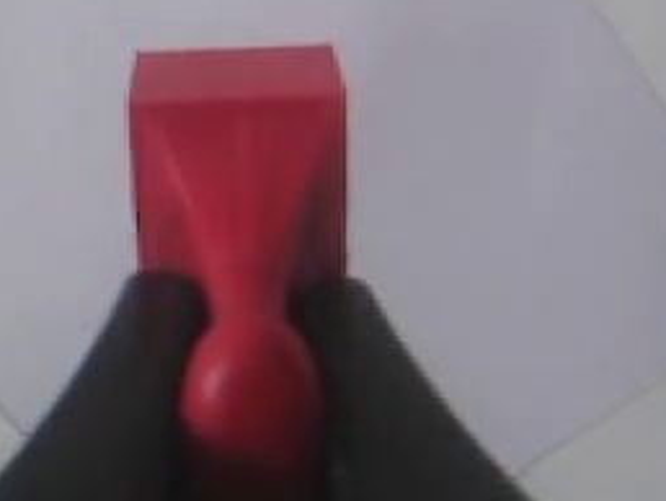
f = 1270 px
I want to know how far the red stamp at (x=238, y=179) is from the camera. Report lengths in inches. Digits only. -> 4.1
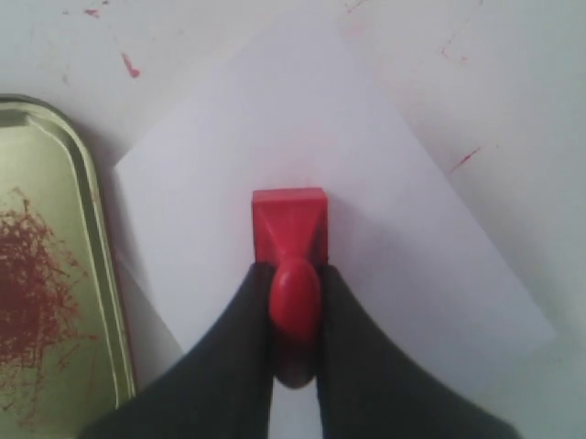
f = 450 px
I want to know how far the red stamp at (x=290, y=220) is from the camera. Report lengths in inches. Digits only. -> 4.2
